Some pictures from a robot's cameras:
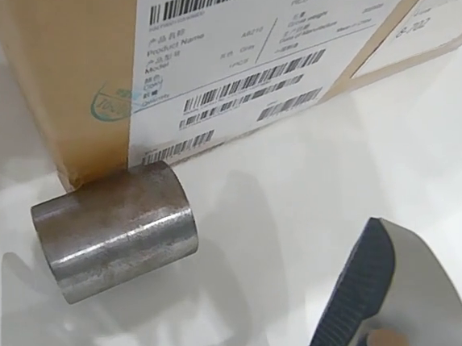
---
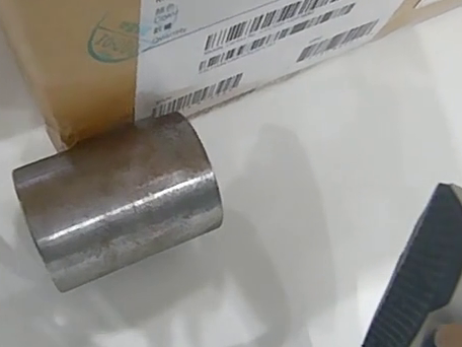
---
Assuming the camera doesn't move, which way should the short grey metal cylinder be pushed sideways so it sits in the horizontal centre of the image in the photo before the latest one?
Right.
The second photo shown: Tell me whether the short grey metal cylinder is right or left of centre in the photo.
Left.
